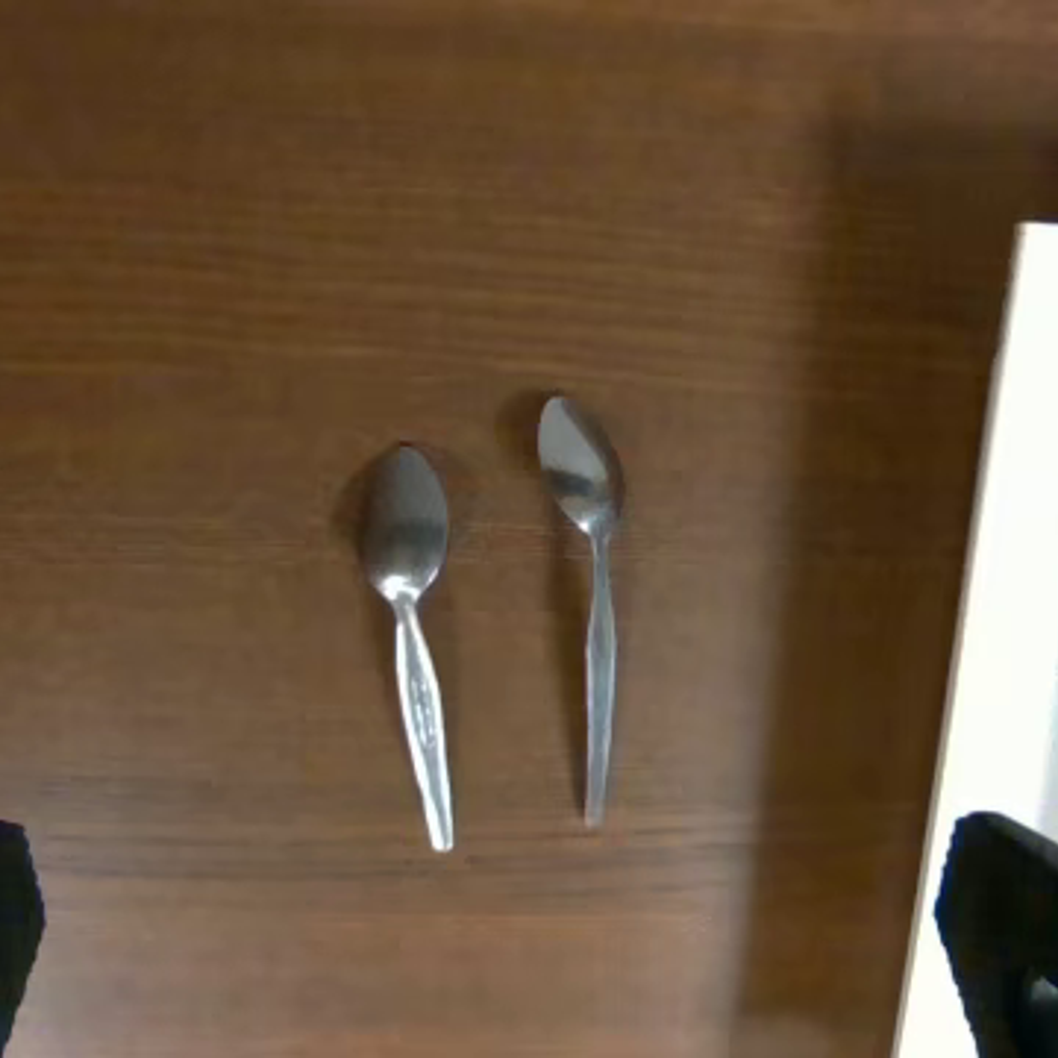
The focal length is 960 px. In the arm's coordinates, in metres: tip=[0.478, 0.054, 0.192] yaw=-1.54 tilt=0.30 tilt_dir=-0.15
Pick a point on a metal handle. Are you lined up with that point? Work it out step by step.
Metal handle: at (418, 686)
Where the gripper would land: (458, 536)
Gap right in the image ≈ -0.013 m
Gap up in the image ≈ -0.049 m
Image right, in the arm's axes = (cos(yaw), sin(yaw)) = (cos(-1.54), sin(-1.54)) = (0.031, -1.000)
Image up, in the arm's axes = (-sin(yaw), cos(yaw)) = (1.000, 0.031)
Move = gap right × image right + gap up × image up = -0.013 × (0.031, -1.000) + (-0.049) × (1.000, 0.031) = (-0.049, 0.011) m
Target = tip + move = (0.478, 0.054) + (-0.049, 0.011) = (0.429, 0.065) m
Distance to move = √((-0.049)² + 0.011²) = 0.050 m
Lined up (within 0.02 m)? 0.050 ≥ 0.02, so no
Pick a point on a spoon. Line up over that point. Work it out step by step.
Spoon: at (407, 524)
Where the gripper would land: (458, 536)
Gap right in the image ≈ -0.016 m
Gap up in the image ≈ 0.003 m
Image right, in the arm's axes = (cos(yaw), sin(yaw)) = (cos(-1.54), sin(-1.54)) = (0.031, -1.000)
Image up, in the arm's axes = (-sin(yaw), cos(yaw)) = (1.000, 0.031)
Move = gap right × image right + gap up × image up = -0.016 × (0.031, -1.000) + 0.003 × (1.000, 0.031) = (0.003, 0.016) m
Target = tip + move = (0.478, 0.054) + (0.003, 0.016) = (0.481, 0.070) m
Distance to move = √(0.003² + 0.016²) = 0.016 m
Lined up already (within 0.02 m)? 0.016 < 0.02, so yes
